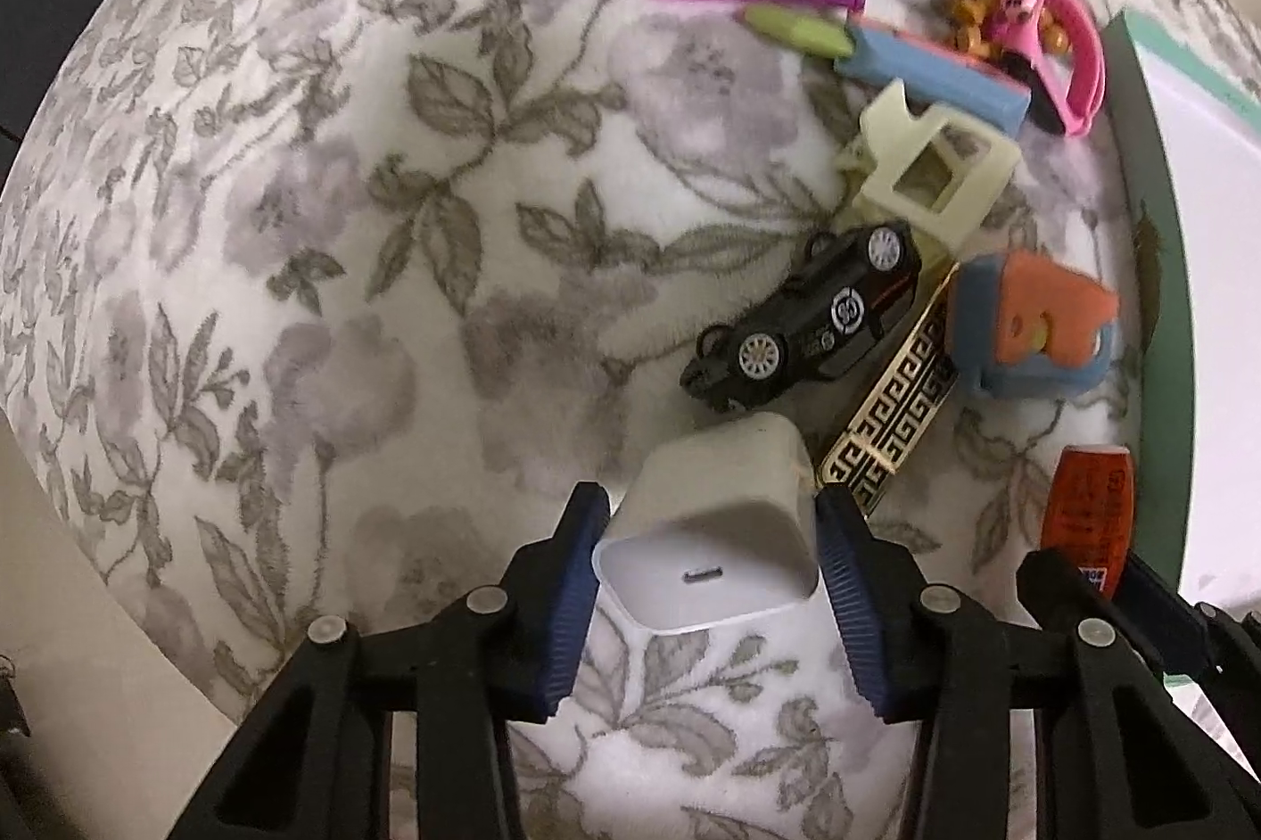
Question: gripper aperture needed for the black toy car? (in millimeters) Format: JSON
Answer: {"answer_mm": 28}

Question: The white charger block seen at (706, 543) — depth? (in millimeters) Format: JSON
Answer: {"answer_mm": 98}

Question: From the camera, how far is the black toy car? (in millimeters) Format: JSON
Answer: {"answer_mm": 132}

